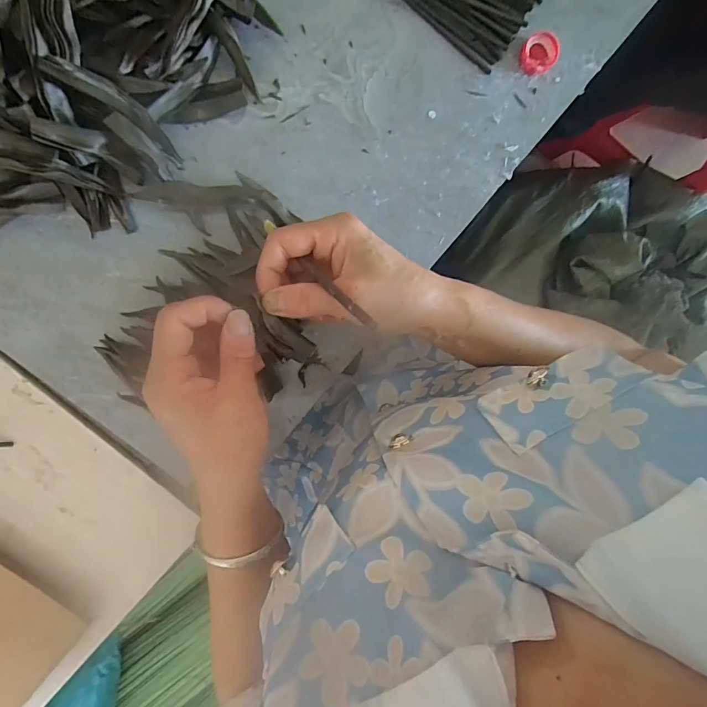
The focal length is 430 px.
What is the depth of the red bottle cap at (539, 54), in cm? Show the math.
Edges: (539, 31), (539, 75)
Physical size ~ 4.1 cm
Size in pixels = 75 - 31 = 44 px
Depth = focal length * physical size / size in pixels = 430 * 4.1 / 44 = 40.1 cm
